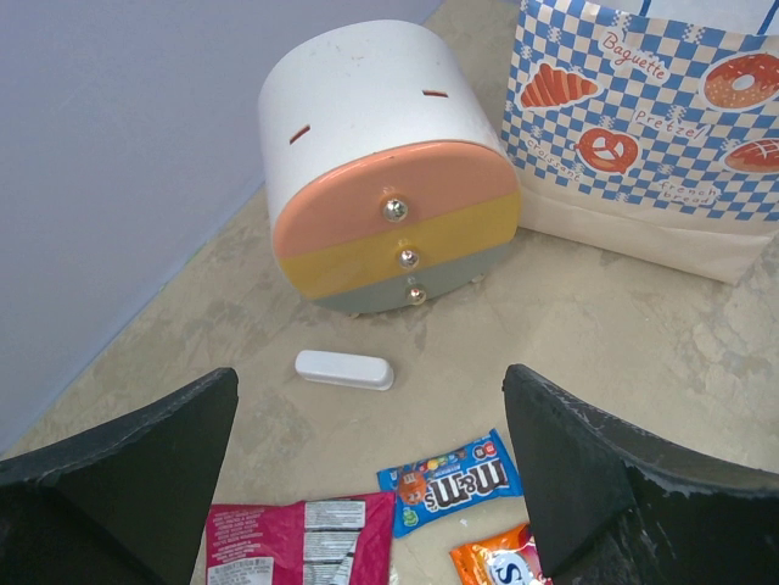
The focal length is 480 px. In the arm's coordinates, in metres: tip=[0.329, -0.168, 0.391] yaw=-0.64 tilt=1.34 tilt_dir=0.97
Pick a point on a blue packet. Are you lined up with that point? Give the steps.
Blue packet: pixel (440, 486)
Spot straight below the gripper: (445, 496)
Error right in the picture ~ -0.005 m
Error up in the picture ~ 0.008 m
Picture right, in the arm's axes = (cos(yaw), sin(yaw)) = (cos(-0.64), sin(-0.64)) = (0.802, -0.597)
Picture up, in the arm's axes = (-sin(yaw), cos(yaw)) = (0.597, 0.802)
Move = error right * picture right + error up * picture up = -0.005 * (0.802, -0.597) + 0.008 * (0.597, 0.802) = (0.001, 0.009) m
Goal = tip + move = (0.329, -0.168) + (0.001, 0.009) = (0.330, -0.159) m
Length of the move = sqrt(0.001**2 + 0.009**2) = 0.009 m
Lined up (within 0.02 m)? 0.009 < 0.02, so yes
